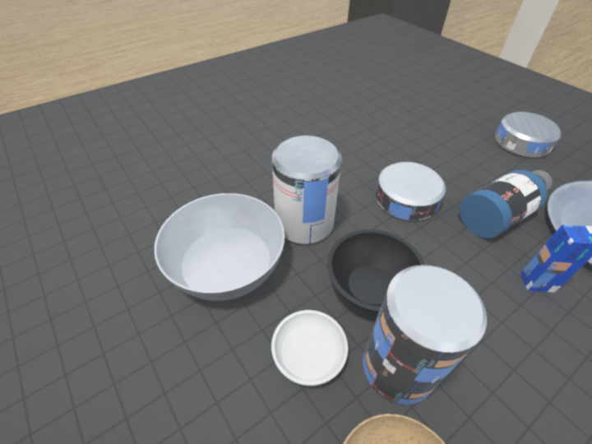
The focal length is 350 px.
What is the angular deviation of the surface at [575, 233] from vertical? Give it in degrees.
90°

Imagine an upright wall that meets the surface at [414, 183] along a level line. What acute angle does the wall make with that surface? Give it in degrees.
90°

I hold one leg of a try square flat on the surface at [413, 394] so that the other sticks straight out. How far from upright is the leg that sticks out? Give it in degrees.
90°

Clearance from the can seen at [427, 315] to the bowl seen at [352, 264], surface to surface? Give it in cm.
0.5 centimetres

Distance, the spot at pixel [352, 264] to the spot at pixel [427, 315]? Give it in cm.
16.5 centimetres

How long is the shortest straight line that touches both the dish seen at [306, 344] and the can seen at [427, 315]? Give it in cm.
1.6 centimetres

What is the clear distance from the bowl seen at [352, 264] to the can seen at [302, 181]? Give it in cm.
3.1 centimetres

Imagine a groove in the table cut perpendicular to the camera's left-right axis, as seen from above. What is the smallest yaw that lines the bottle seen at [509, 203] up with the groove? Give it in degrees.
57°

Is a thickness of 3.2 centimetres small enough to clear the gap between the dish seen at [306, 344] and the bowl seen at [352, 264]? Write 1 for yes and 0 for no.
0

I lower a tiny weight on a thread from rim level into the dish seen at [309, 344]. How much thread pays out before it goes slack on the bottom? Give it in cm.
1.4 centimetres

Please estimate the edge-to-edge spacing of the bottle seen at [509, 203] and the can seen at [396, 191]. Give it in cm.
2.2 centimetres

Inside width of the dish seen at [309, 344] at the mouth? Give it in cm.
6.5 centimetres

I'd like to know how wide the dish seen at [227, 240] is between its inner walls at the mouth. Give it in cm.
13.2 centimetres

